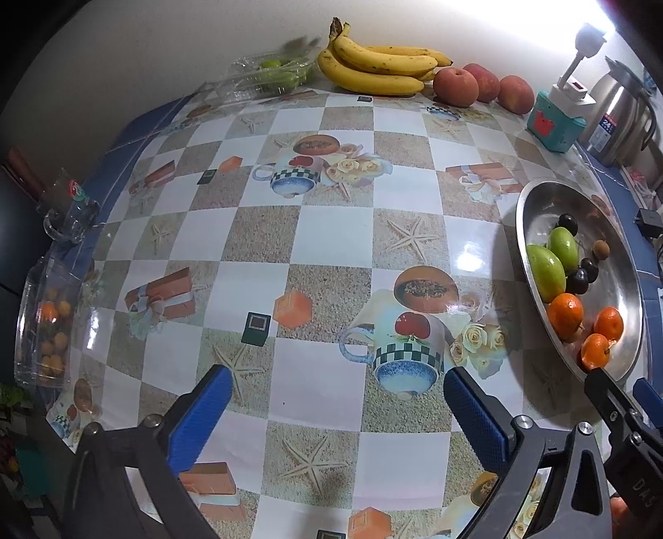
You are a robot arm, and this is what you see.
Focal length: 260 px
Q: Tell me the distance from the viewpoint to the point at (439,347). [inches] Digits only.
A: 6.8
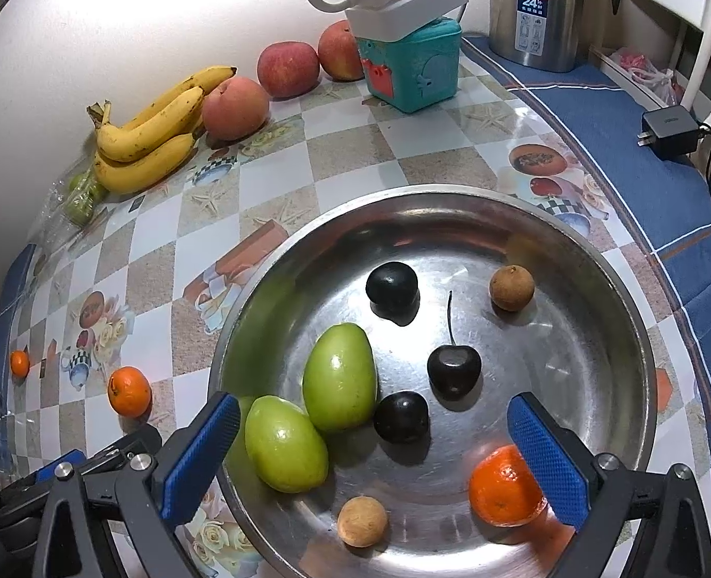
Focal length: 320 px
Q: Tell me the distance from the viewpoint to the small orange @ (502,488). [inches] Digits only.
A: 4.0
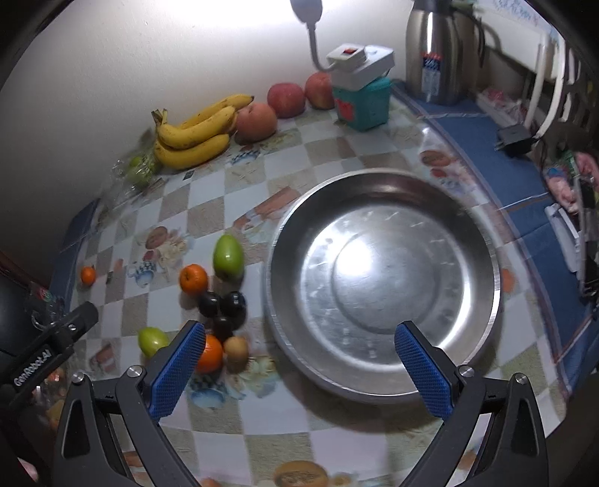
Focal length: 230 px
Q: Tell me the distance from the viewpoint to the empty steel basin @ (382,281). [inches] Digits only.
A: 8.5
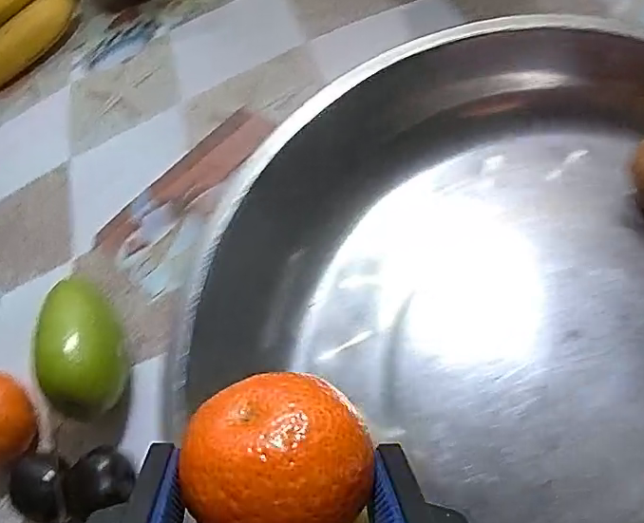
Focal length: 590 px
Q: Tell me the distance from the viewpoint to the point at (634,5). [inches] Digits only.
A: 8.5
